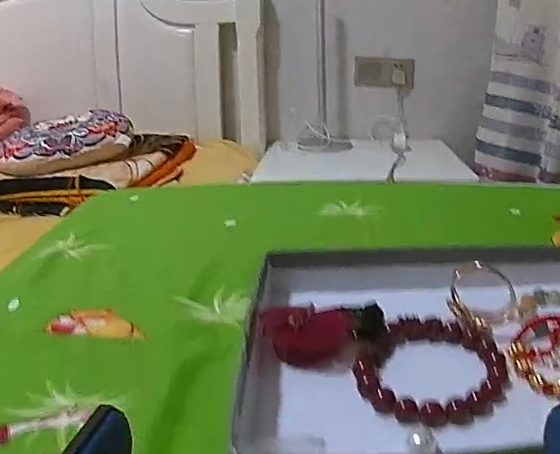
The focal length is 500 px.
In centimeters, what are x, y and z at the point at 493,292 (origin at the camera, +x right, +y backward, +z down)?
(14.0, -30.9, 4.2)

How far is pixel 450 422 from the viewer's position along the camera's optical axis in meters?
0.21

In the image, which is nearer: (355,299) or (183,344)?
(183,344)

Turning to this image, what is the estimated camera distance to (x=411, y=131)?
1.46 m

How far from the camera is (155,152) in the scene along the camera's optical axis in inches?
49.30

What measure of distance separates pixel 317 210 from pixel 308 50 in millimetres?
1055

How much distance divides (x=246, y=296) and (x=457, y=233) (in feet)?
0.64

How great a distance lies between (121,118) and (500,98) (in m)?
0.94

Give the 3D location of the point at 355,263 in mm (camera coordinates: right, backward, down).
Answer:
(48, -316, 23)

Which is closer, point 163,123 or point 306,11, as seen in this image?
point 306,11

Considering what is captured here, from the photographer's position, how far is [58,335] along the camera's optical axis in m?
0.30

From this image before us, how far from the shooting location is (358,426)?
0.695 feet

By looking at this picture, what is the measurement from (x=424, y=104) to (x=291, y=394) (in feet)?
4.40

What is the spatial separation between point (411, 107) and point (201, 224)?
113.7 cm

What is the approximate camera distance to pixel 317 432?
211 millimetres

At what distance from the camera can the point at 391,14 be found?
4.396ft

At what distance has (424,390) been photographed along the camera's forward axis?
22.9 cm

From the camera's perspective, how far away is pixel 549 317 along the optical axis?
0.837ft

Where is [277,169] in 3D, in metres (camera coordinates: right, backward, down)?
(-0.006, -1.223, -0.139)

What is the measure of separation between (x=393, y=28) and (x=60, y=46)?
1.02 m

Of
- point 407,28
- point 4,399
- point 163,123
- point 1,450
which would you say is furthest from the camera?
point 163,123

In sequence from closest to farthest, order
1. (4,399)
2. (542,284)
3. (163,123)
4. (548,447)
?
(548,447)
(4,399)
(542,284)
(163,123)

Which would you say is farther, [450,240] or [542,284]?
[450,240]
